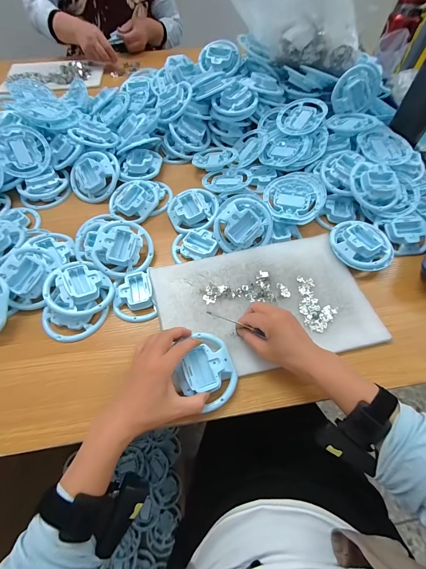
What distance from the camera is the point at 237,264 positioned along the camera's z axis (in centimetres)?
47.0

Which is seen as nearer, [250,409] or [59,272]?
[250,409]

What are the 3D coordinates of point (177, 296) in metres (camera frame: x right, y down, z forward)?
(-0.059, 0.020, 0.436)

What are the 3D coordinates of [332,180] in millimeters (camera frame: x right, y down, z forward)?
(240, -208, 529)

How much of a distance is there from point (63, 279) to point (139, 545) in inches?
33.96

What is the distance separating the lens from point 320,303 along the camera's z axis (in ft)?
1.419

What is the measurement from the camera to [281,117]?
1.956 feet

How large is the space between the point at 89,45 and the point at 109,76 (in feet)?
0.276

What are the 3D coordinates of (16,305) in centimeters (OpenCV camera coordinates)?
(-31.4, 3.3, 42.3)

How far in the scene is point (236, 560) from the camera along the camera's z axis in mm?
306

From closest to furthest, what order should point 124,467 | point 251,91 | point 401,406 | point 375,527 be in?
point 401,406
point 375,527
point 251,91
point 124,467

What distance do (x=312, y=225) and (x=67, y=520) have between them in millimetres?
551

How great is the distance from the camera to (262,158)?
0.591 m

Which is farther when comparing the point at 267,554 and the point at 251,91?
the point at 251,91

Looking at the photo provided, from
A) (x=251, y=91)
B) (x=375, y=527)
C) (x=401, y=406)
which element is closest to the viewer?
(x=401, y=406)

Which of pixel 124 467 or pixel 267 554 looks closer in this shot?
pixel 267 554

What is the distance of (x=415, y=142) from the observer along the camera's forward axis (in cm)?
57.8

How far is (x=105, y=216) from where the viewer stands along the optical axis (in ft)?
1.719

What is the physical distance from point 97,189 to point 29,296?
260 millimetres

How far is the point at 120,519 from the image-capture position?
281 mm

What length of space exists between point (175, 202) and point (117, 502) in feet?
1.519

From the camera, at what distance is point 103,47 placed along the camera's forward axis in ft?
2.648

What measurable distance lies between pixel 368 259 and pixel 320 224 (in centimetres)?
11.5
